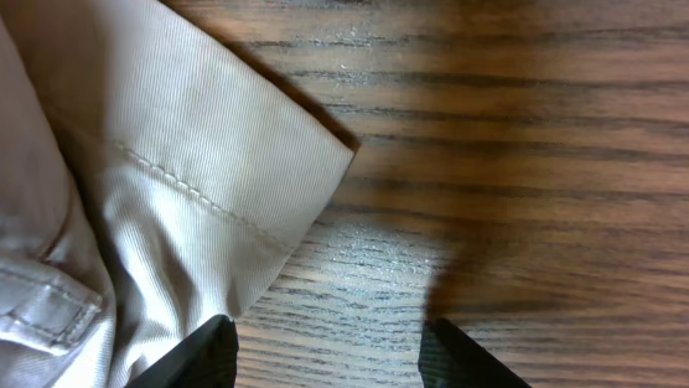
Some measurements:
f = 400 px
So how far away from us is the surface at (62, 138) in this picture?

9 cm

Say whether the surface at (140, 337) is located less than 20 cm from the camera that shot this.

yes

How long would a straight line from the surface at (662, 83) to the surface at (62, 138) be?

12 cm

Estimate depth: the surface at (51, 322).

9 cm

